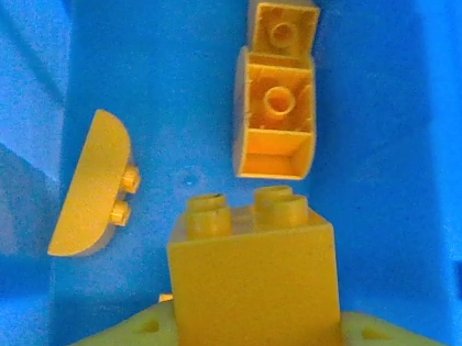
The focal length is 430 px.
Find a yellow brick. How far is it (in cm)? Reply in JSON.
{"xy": [250, 289], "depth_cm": 8.3}
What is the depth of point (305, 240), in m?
0.084
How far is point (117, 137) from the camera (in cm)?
18.5
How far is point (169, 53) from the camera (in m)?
0.224
